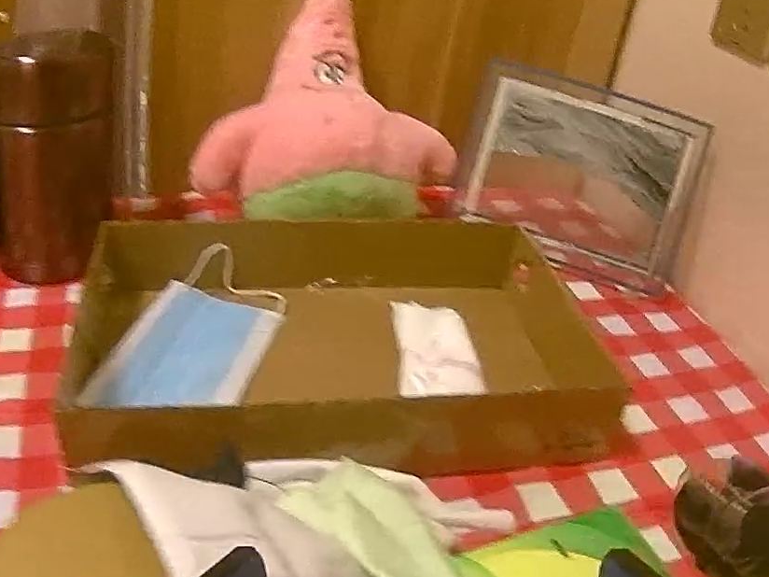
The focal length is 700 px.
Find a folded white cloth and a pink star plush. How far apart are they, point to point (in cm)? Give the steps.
Folded white cloth: pixel (436, 351), depth ≈ 48.5 cm
Pink star plush: pixel (322, 126), depth ≈ 52.8 cm
Offset across the image ≈ 20.6 cm
Depth offset = 52.8 - 48.5 = 4.3 cm
Straight-line distance = sqrt(offset across the image^2 + depth offset^2) = sqrt(20.6^2 + 4.3^2) = 21.0 cm
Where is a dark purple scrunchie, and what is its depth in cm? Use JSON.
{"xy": [729, 536], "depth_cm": 22.9}
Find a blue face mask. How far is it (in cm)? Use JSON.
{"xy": [193, 351], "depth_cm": 46.6}
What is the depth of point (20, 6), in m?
1.089
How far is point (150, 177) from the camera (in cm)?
64.3
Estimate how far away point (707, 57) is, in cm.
59.2
